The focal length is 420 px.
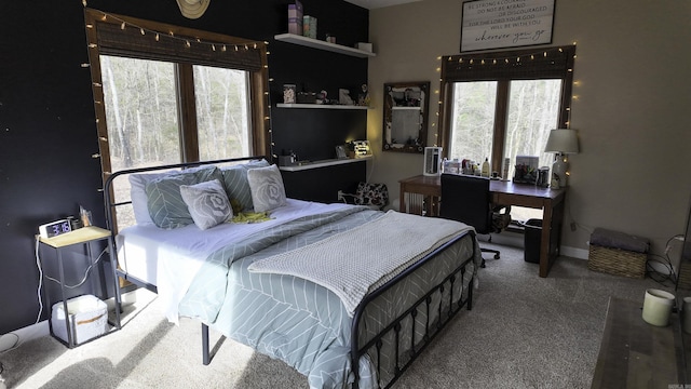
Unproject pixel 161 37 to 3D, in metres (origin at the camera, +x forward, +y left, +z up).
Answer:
(3.13, 1.38, 1.18)

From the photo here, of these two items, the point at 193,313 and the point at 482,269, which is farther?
the point at 482,269

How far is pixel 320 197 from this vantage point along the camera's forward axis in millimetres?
4902

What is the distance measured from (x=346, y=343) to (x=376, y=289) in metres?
0.29

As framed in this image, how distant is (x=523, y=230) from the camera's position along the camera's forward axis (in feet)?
14.9

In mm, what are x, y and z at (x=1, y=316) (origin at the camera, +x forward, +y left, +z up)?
(2523, 2084, -736)

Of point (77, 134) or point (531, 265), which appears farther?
point (531, 265)

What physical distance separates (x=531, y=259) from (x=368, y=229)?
2130mm

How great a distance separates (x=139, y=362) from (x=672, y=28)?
4.76 metres

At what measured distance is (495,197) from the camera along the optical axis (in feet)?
12.5

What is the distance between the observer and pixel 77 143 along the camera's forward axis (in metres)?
2.75

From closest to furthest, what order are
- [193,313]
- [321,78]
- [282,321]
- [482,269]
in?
[282,321]
[193,313]
[482,269]
[321,78]

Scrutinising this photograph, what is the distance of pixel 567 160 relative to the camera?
414cm

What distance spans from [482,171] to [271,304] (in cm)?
317

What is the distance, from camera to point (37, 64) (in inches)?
99.2

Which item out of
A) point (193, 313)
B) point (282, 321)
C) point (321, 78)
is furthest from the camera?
point (321, 78)

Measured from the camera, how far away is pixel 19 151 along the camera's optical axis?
250 cm

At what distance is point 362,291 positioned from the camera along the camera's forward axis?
6.08 ft

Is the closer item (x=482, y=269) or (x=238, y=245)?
(x=238, y=245)

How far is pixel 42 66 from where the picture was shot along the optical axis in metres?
2.54

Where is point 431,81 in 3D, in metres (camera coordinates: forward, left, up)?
(4.88, -1.01, 1.32)

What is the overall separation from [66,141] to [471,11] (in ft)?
13.0

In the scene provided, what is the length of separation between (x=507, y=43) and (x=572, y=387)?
133 inches
